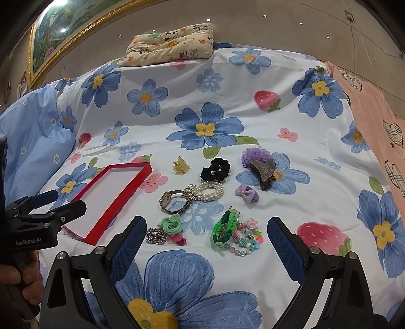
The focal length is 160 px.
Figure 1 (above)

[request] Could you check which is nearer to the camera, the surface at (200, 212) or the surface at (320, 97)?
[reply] Closer: the surface at (200, 212)
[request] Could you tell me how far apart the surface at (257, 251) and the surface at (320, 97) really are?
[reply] About 61.5 centimeters.
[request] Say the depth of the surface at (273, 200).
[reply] About 28.2 centimeters from the camera.
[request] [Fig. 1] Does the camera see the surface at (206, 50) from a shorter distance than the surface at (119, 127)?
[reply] Yep
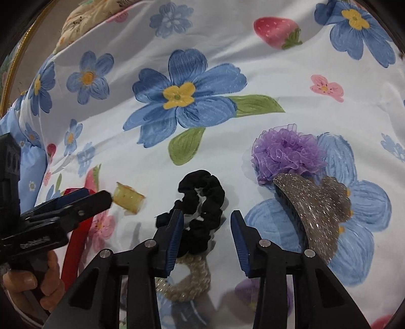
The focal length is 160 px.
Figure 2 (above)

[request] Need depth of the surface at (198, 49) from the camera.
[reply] Depth: 27.5 centimeters.
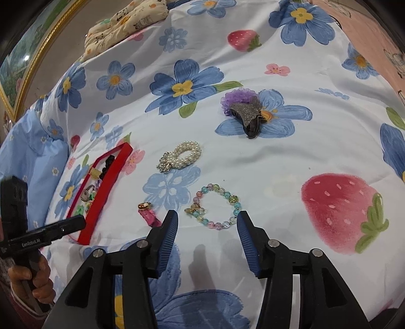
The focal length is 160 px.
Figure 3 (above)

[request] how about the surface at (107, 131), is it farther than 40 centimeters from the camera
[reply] Yep
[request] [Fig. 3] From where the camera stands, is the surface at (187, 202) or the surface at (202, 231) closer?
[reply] The surface at (202, 231) is nearer.
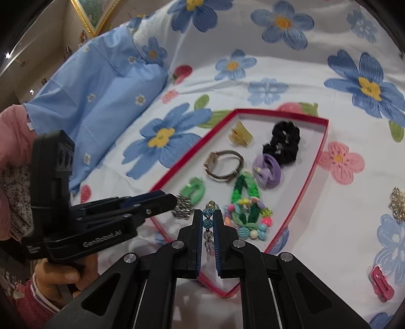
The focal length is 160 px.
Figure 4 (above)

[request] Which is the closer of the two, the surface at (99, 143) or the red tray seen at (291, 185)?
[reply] The red tray seen at (291, 185) is closer to the camera.
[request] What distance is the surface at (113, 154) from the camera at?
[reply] About 47.5 centimeters from the camera.
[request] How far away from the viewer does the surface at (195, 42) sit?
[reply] 41.3 centimeters from the camera.
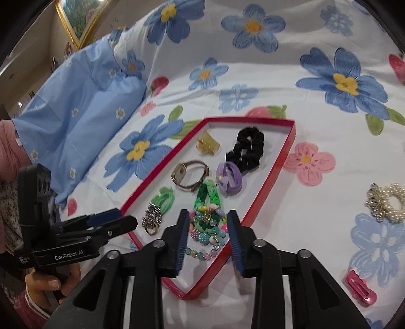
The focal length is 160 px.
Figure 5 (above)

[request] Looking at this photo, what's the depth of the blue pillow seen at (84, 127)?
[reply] I'd estimate 48.2 centimeters.
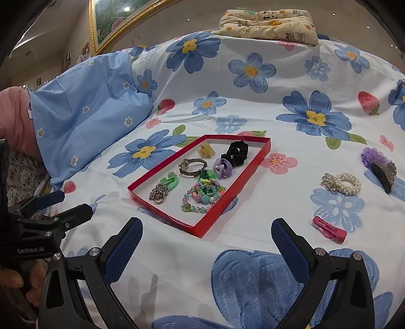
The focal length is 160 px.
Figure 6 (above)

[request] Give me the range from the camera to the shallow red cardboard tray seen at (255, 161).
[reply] It's 29.7 centimeters away.
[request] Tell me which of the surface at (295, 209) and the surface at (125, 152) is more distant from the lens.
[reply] The surface at (125, 152) is the farther one.
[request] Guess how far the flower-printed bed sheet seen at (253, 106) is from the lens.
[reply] The flower-printed bed sheet seen at (253, 106) sits about 52.9 centimeters away.
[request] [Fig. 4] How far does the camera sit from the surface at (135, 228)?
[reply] 10.8 centimeters or so.
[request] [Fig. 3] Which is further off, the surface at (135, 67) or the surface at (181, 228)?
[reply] It would be the surface at (135, 67).
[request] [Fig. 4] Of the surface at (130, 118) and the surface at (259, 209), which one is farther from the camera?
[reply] It would be the surface at (130, 118).
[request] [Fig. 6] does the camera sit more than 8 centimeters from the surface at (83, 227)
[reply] Yep
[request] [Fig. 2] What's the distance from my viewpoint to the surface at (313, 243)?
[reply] Depth: 8.4 centimeters.
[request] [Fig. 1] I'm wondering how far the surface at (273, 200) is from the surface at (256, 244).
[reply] I get 10.4 centimeters.
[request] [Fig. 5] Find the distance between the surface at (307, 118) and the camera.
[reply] 23.0 centimeters.
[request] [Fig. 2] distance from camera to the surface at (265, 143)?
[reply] Looks like 15.5 centimeters.
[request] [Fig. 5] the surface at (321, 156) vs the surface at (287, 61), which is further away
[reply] The more distant is the surface at (287, 61).
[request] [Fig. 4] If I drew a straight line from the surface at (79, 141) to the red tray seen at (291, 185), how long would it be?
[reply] Just about 69.6 centimeters.
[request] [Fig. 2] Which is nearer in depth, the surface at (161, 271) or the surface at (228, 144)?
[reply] the surface at (161, 271)
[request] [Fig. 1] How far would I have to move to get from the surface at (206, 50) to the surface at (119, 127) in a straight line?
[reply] About 51.7 centimeters.
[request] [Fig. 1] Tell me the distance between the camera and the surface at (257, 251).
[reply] Roughly 20.4 centimeters.
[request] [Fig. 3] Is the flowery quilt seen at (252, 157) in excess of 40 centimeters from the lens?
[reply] Nope
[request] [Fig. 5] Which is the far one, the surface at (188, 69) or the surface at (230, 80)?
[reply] The surface at (188, 69) is deeper.
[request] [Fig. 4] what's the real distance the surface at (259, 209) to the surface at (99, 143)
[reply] ~58.0 centimeters
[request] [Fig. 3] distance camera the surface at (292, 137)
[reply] Estimated at 19.7 centimeters.
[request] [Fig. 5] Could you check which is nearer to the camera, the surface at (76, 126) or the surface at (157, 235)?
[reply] That's the surface at (157, 235).
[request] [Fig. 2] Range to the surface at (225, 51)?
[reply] It's 27.2 centimeters away.
